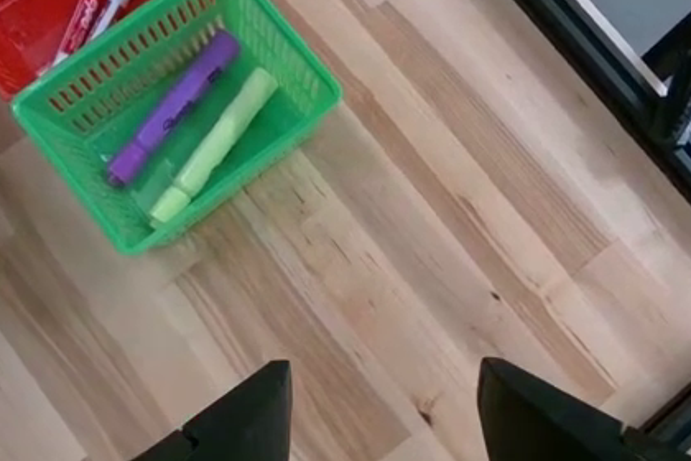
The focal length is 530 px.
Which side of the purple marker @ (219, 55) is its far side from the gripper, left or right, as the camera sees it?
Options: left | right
left
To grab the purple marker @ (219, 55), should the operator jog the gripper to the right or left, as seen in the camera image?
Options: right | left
left
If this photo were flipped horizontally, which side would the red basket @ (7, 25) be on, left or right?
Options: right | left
right
